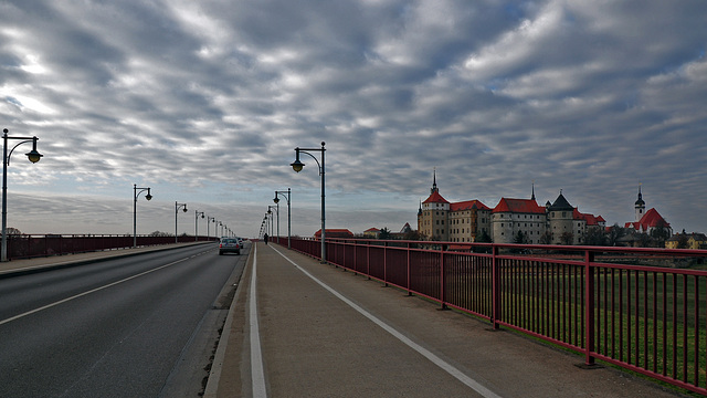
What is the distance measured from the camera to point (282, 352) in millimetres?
6035

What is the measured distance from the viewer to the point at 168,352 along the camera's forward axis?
20.9 ft

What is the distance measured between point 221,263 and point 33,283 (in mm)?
11055

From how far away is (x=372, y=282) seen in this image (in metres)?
13.8

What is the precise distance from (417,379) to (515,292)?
2728 millimetres

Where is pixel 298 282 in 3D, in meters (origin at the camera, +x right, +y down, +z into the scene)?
(-1.61, 2.45, 14.09)

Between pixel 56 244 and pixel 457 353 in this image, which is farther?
pixel 56 244

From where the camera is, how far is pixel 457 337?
6.69 metres

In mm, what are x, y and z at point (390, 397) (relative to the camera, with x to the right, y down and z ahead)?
(340, 1820, 4402)

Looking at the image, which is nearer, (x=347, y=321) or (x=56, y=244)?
(x=347, y=321)

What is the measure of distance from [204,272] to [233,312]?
1102 centimetres

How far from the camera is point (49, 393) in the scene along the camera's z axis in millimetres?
4758

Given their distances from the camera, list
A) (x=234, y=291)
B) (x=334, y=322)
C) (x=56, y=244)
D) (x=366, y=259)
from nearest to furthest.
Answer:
(x=334, y=322) → (x=234, y=291) → (x=366, y=259) → (x=56, y=244)

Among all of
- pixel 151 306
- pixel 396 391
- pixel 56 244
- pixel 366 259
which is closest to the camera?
pixel 396 391

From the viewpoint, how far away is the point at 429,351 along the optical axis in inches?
236

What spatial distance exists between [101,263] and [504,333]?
76.7 ft

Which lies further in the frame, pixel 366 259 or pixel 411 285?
pixel 366 259

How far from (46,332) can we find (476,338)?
6.61 m

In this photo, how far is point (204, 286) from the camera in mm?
14242

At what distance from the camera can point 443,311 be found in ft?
29.0

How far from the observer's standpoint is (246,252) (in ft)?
138

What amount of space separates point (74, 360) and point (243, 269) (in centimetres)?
1469

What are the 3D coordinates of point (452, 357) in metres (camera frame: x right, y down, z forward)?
(1.17, 1.88, 5.68)
